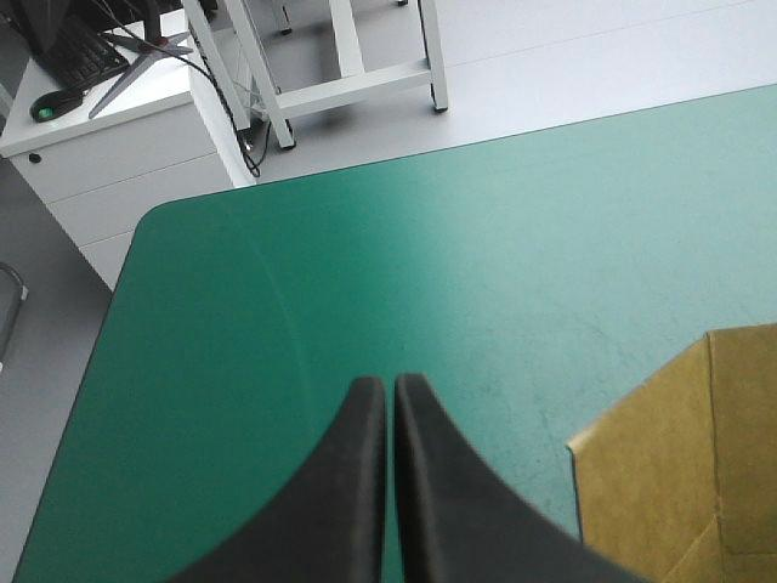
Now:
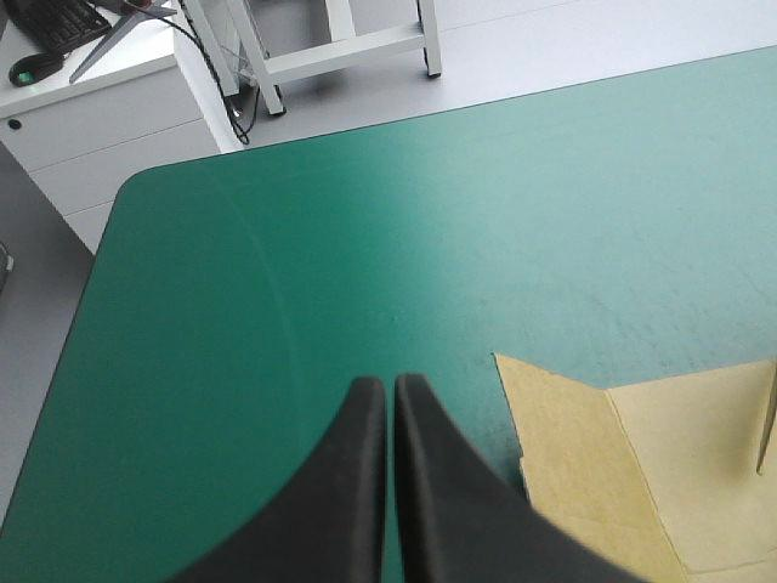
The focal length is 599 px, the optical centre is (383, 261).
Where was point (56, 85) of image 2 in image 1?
[76, 121]
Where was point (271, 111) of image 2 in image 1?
[281, 144]
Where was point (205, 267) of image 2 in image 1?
[221, 297]
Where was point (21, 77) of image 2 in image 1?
[42, 113]
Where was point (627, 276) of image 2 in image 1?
[627, 306]
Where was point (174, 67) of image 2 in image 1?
[189, 103]
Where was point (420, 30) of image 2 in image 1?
[427, 67]
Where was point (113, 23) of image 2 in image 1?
[131, 61]
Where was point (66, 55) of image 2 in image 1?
[85, 91]
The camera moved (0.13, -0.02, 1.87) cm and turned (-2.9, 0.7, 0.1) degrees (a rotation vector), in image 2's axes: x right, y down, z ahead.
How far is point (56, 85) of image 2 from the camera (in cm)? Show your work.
Same point in image 1: (76, 121)
Lens distortion: small
Without the rotation = (76, 121) rotated by (2.9, -0.7, -0.1) degrees = (62, 88)
Disparity in x = 62 - 56 = 6 px, too small to triangulate
Estimated depth ≈ 128.9 cm
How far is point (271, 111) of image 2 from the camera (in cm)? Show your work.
Same point in image 1: (281, 144)
Lens distortion: small
Without the rotation = (281, 144) rotated by (2.9, -0.7, -0.1) degrees = (272, 112)
Disparity in x = 272 - 271 = 1 px, too small to triangulate
Estimated depth ≈ 212.3 cm
